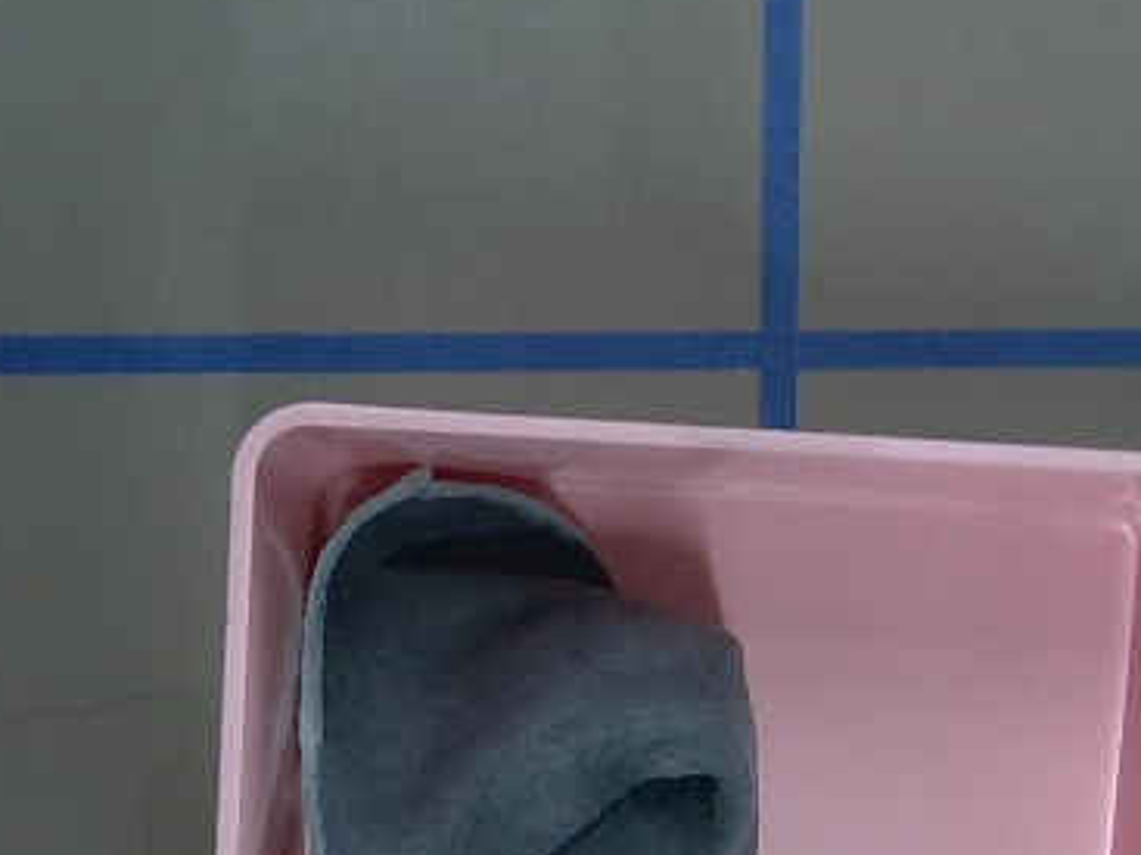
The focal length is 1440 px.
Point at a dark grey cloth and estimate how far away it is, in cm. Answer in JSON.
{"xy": [523, 741], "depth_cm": 33.0}
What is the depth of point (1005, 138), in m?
0.382
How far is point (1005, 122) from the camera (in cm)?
38.2
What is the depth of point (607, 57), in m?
0.374
